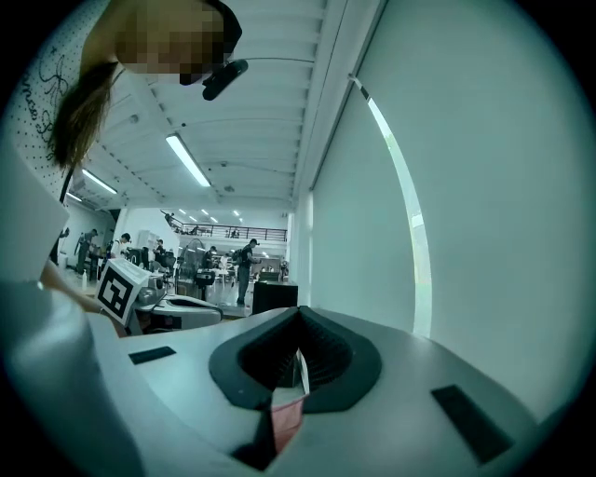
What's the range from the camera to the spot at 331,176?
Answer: 143.8 cm.
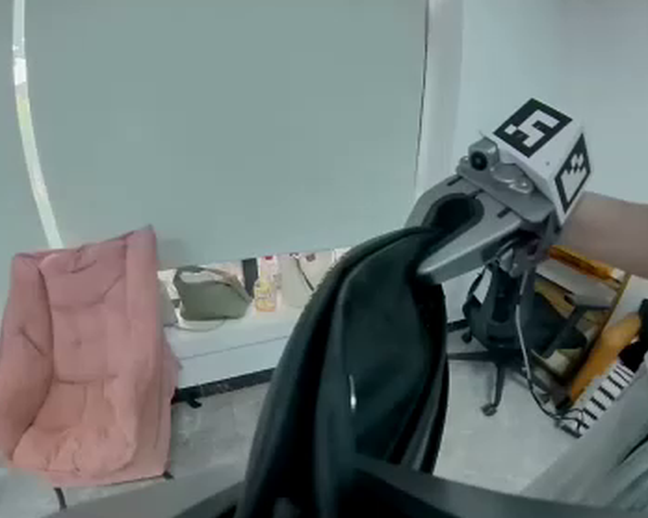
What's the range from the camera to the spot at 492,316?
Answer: 121.0 cm.
